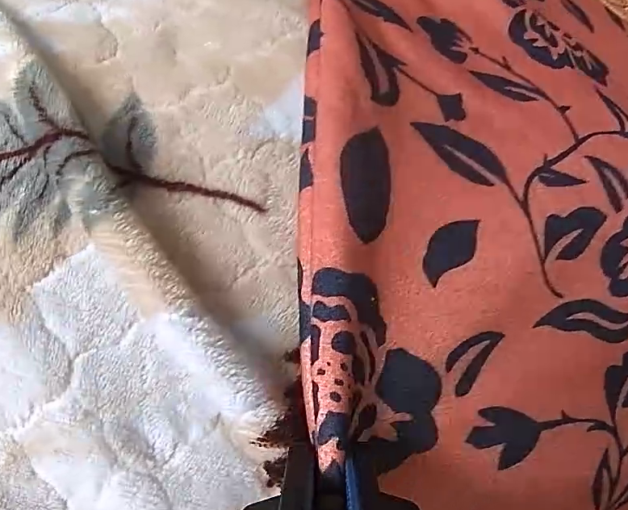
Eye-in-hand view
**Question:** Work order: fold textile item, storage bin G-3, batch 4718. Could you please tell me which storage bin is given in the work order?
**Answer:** The storage bin given is G-3.

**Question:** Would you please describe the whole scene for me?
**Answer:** A dark gripper at the bottom of the view is pinching the folded edge of an orange-red fabric printed with dark flowers and leaves. The fabric fills the right side of the photo. On the left is a soft, plush cloth in cream and white, with a grey-green and dark red plant design.

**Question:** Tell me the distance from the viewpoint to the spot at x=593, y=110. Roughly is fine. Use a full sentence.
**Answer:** The distance from the camera to the spot at x=593, y=110 comes out to 0.20 m.

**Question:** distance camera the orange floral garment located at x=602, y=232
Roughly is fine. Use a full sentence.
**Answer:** The orange floral garment located at x=602, y=232 has a depth from the camera of 0.18 m.

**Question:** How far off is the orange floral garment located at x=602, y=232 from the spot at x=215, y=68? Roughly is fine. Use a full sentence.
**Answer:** distance from the spot at x=215, y=68 to the orange floral garment located at x=602, y=232 is roughly 0.16 m

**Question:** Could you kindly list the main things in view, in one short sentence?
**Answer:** I can see an orange-red floral fabric, a cream plush cloth and the tips of a dark gripper.

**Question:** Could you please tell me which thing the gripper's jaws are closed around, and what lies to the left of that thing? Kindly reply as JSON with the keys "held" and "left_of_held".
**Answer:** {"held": "patterned fabric", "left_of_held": "fluffy blanket-like cloth"}

